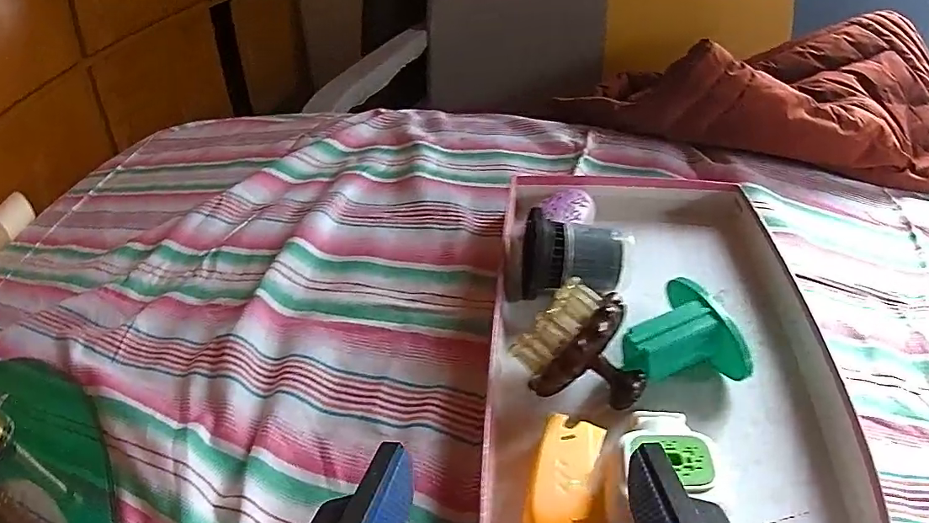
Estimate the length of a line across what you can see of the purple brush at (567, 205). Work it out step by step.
Physical span ≈ 4.2 cm
Opposite edges: (538, 205), (594, 205)
Span in pixels = 594 - 538 = 56 px
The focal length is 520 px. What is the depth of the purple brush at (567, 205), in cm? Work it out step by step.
Depth = focal length · physical span / span in pixels = 520 · 4.2 / 56 = 39.0 cm
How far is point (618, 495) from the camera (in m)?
0.191
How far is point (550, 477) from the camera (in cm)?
21.4
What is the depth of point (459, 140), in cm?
52.1
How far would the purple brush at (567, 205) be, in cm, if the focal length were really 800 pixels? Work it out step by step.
Depth = focal length · physical span / span in pixels = 800 · 4.2 / 56 = 60.0 cm
